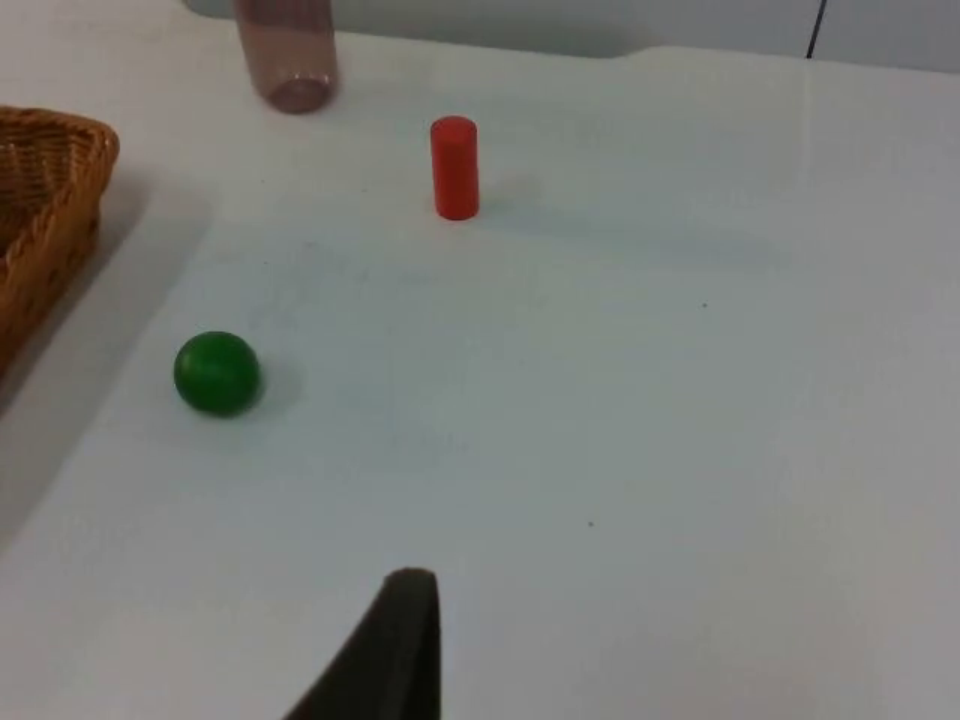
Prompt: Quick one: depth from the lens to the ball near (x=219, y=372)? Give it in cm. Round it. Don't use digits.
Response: Forty-seven centimetres.

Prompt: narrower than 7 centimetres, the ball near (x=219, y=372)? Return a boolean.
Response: True

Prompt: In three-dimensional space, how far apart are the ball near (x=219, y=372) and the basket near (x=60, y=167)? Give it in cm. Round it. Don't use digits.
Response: Twenty-one centimetres.

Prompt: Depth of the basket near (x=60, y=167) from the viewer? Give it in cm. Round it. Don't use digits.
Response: Fifty-eight centimetres.

